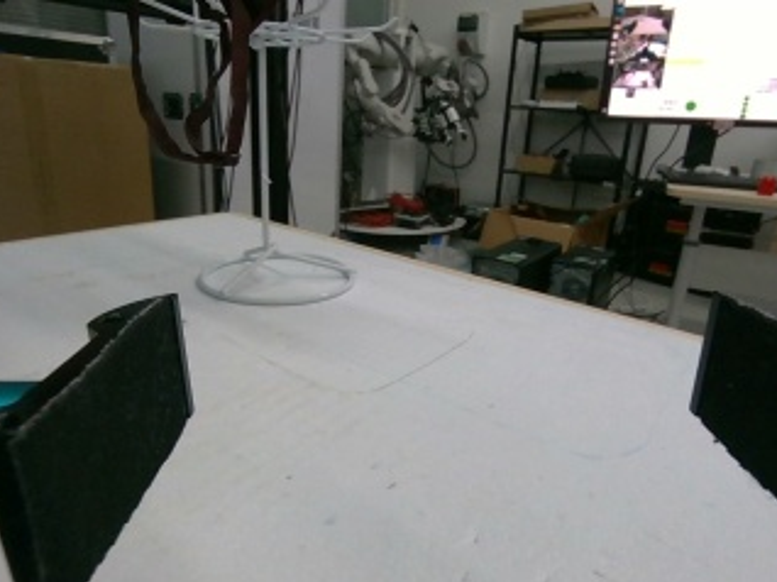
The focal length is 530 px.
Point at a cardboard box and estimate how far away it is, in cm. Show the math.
Pixel: (568, 226)
Endpoints: (482, 229), (609, 227)
Size in pixels = sqrt((609 - 482)**2 + (229 - 227)**2) = 127 px
Physical size ~ 63.6 cm
Depth = focal length * physical size / size in pixels = 530 * 63.6 / 127 = 265.4 cm
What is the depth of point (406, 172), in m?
3.472
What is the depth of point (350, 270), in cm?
49.8
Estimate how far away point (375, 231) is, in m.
3.193
